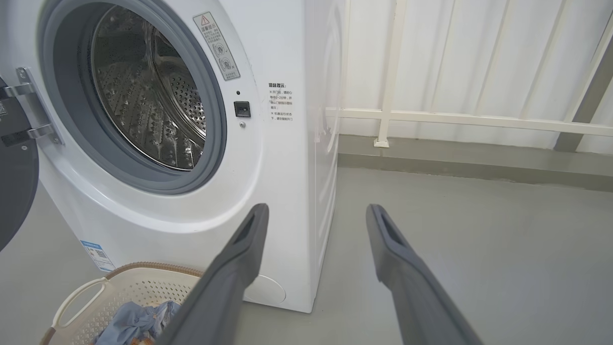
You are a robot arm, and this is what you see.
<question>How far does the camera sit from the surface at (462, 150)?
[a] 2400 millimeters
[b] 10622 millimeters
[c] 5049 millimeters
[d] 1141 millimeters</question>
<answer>[d] 1141 millimeters</answer>
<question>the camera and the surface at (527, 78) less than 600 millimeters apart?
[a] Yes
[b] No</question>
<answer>[b] No</answer>
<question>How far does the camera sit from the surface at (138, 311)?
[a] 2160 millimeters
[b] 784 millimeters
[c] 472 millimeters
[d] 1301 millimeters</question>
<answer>[c] 472 millimeters</answer>
